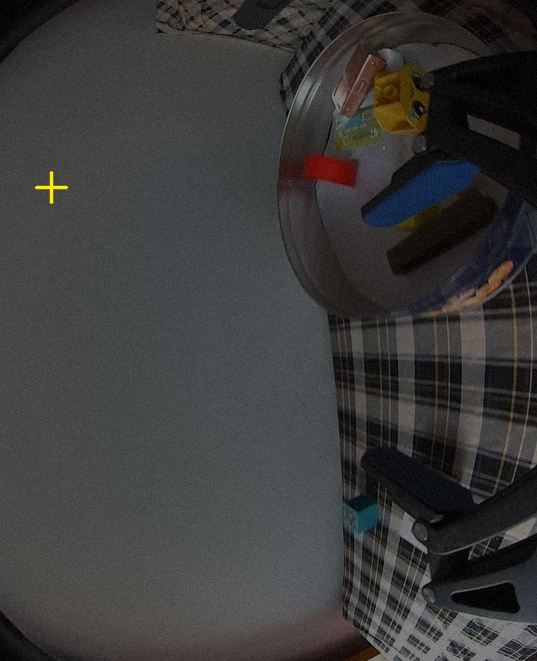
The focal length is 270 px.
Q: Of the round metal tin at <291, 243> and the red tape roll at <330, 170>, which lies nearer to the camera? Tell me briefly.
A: Looks like the red tape roll.
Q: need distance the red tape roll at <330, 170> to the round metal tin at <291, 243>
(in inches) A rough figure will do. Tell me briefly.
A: Close to 4 in.
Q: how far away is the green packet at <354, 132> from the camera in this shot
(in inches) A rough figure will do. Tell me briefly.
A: Maybe 7 in.
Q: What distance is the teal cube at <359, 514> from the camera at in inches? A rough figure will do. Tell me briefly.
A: Looks like 9 in.
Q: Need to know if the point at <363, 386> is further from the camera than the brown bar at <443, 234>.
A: Yes
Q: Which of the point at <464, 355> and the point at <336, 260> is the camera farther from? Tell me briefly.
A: My answer is the point at <336, 260>.
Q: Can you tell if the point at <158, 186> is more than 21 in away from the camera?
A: No
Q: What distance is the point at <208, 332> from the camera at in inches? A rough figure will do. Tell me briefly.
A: The point at <208, 332> sits about 12 in away.
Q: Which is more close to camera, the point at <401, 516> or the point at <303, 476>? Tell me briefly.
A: The point at <401, 516> is closer.
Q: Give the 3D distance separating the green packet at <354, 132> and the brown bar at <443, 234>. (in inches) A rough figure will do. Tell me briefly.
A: Somewhere around 5 in.
